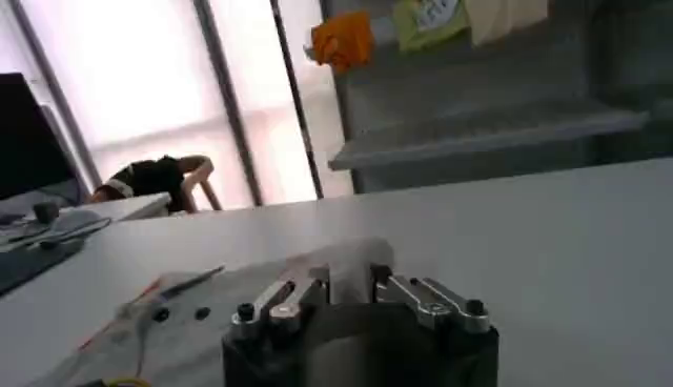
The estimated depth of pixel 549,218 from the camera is 398 millimetres.
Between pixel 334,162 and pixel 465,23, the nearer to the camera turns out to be pixel 465,23.
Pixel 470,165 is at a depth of 1401 millimetres.
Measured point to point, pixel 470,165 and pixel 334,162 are 583 millimetres apart.
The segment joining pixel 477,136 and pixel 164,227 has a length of 897 millimetres.
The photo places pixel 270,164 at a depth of 1953 millimetres.
